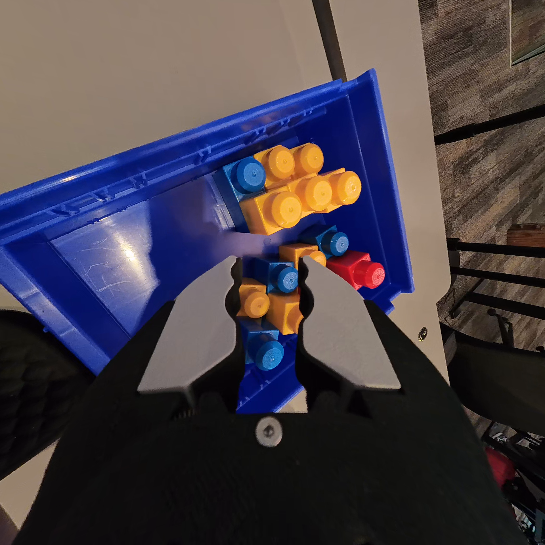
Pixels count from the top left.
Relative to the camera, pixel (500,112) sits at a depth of 1744 millimetres.
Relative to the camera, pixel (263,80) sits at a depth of 237 millimetres.
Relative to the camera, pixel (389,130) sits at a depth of 328 millimetres.
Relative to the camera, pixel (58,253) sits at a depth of 187 millimetres.
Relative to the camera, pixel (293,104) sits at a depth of 155 millimetres.
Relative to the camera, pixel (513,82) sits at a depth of 1756 millimetres.
